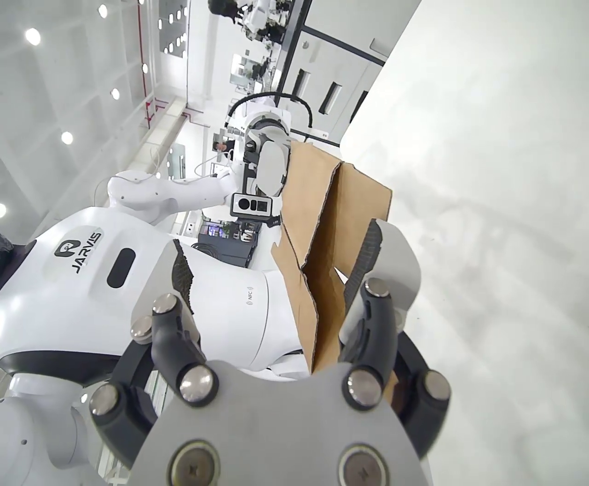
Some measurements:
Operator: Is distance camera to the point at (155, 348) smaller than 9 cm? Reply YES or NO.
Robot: YES
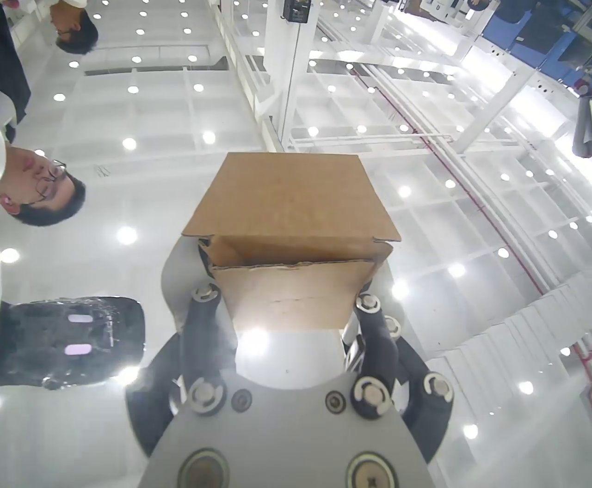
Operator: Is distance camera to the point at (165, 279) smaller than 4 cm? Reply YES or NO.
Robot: NO
